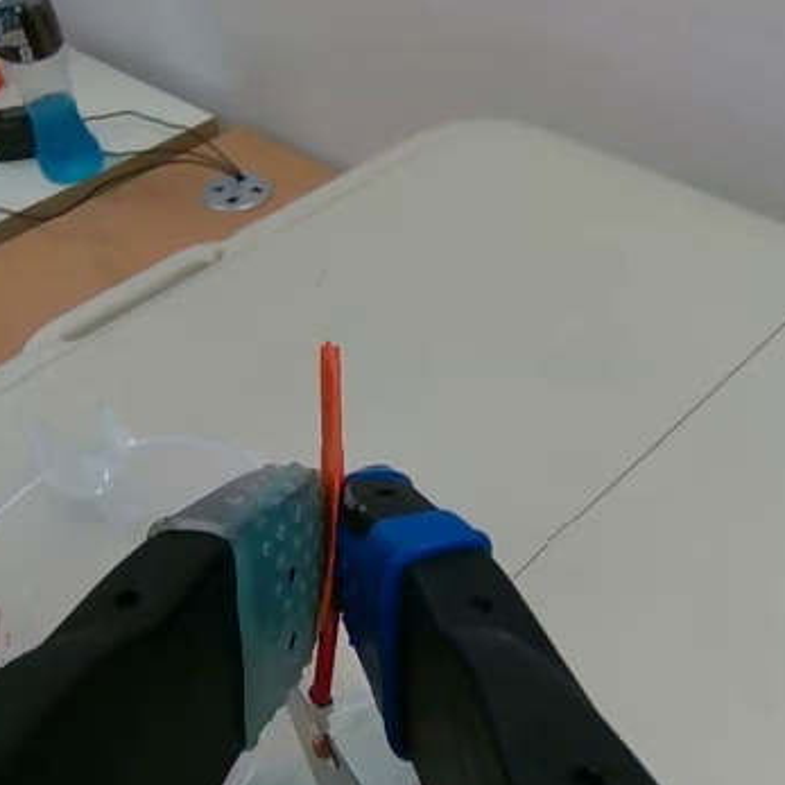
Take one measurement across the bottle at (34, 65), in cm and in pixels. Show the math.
True span ≈ 6.6 cm
Endpoints: (7, 76), (66, 53)
Span in pixels = sqrt((66 - 7)^2 + (76 - 53)^2) = 63 px
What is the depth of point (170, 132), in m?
1.023
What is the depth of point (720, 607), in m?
0.336
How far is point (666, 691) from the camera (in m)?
0.315
